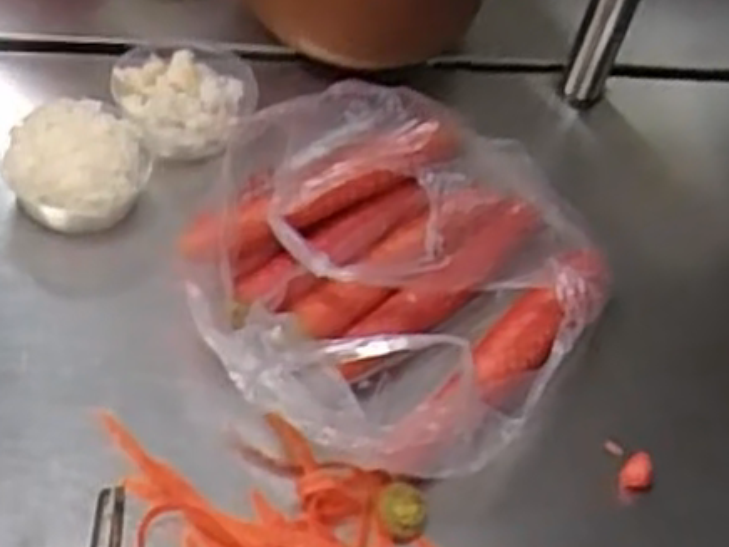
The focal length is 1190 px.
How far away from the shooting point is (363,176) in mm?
822

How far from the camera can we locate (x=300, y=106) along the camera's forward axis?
786 mm

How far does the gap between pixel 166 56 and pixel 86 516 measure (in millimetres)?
399

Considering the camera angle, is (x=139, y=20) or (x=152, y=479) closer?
(x=152, y=479)

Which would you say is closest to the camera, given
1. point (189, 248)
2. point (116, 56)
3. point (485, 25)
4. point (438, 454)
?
point (438, 454)

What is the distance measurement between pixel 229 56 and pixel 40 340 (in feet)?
1.06

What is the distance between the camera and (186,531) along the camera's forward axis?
0.71m

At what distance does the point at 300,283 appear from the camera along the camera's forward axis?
2.667 ft

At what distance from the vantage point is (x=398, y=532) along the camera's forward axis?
2.410 ft

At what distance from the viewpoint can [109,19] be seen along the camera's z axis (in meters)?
1.08

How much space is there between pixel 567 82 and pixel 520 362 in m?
0.31

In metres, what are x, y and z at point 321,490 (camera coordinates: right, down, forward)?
(-0.026, 0.132, 0.730)

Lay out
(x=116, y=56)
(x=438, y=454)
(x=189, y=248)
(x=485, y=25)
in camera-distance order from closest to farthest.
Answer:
(x=438, y=454)
(x=189, y=248)
(x=116, y=56)
(x=485, y=25)

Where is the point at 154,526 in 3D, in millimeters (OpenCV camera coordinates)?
(-125, 151, 707)

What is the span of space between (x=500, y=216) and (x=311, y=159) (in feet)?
0.44

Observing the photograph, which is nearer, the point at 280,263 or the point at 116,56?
the point at 280,263

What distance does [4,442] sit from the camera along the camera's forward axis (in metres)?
0.73

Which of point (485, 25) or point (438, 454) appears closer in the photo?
point (438, 454)

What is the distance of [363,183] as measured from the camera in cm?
83.0

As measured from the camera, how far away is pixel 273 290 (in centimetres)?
79.8

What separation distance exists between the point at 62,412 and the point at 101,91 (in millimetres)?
288

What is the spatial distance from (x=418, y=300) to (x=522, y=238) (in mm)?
81

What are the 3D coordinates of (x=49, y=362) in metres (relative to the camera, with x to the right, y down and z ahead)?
(-0.209, 0.059, 0.775)
